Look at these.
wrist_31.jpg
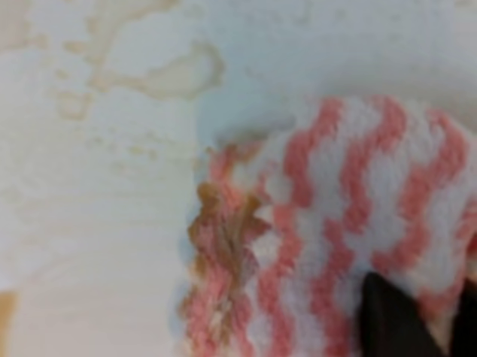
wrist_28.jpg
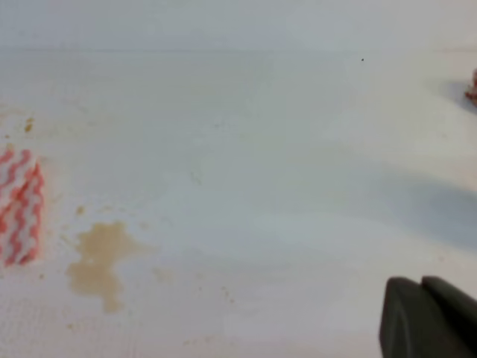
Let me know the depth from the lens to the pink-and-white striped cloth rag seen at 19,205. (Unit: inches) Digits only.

13.2

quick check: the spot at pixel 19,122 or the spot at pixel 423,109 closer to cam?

spot at pixel 19,122

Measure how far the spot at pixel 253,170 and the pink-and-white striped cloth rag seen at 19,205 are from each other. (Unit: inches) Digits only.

7.4

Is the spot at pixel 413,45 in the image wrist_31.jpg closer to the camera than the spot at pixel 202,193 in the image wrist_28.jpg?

Yes.

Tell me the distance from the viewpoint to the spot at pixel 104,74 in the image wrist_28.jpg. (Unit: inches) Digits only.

19.7

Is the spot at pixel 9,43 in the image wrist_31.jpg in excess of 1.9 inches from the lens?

Yes.

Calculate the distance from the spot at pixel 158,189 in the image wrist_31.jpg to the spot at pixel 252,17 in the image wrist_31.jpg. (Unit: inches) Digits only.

1.9

